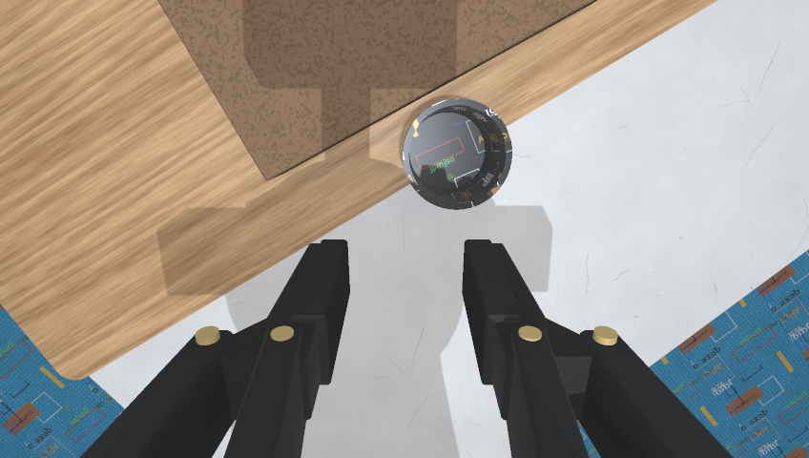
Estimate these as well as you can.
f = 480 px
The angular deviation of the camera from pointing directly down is 12 degrees.
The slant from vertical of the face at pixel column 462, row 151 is 90 degrees.
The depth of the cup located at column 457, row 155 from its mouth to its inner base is 5.3 cm.
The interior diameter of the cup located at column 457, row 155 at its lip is 6.0 cm.
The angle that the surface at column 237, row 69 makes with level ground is 0 degrees.
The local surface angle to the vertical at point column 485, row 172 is 4 degrees.
